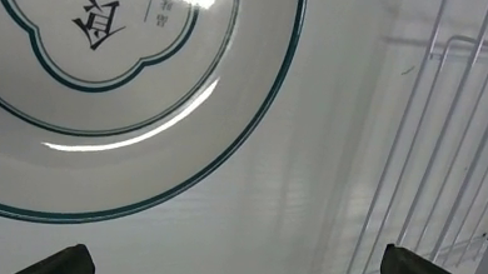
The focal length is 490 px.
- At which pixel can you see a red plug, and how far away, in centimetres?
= can't see any red plug
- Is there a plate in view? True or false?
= true
